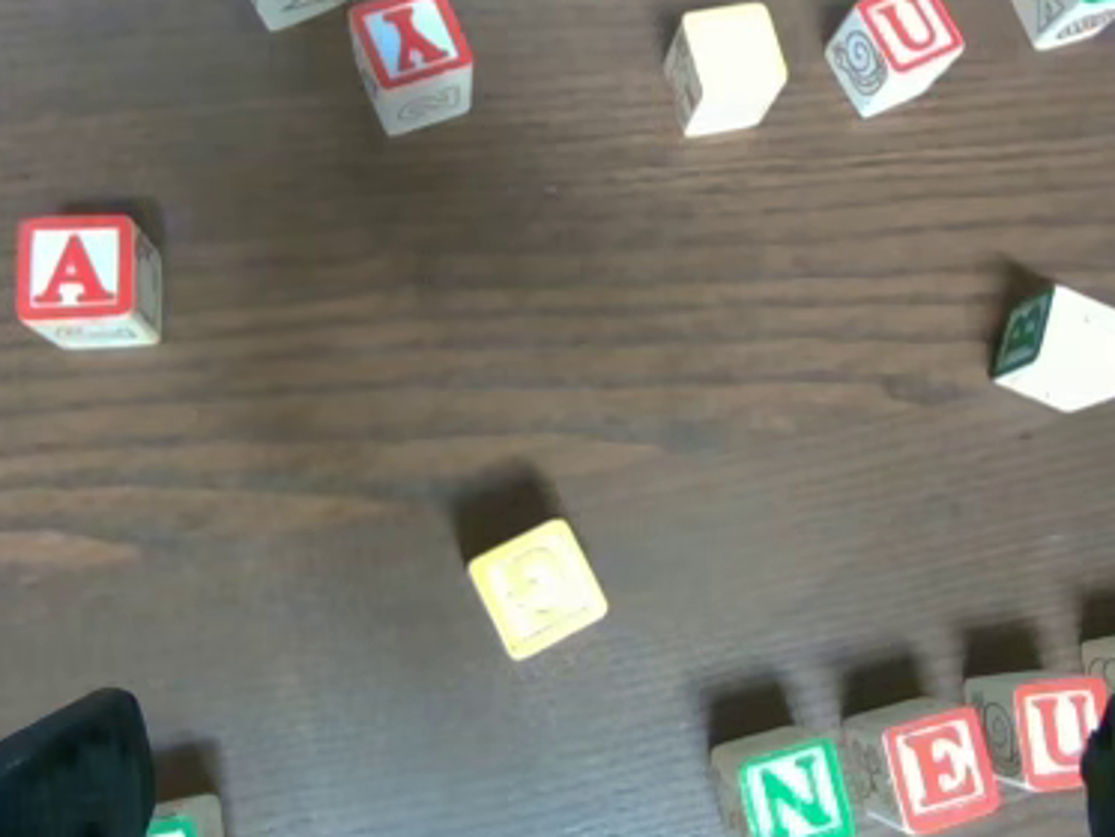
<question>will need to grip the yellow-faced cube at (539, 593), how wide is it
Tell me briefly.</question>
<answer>roughly 30 mm</answer>
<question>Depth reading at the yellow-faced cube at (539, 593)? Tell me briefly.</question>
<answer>269 mm.</answer>
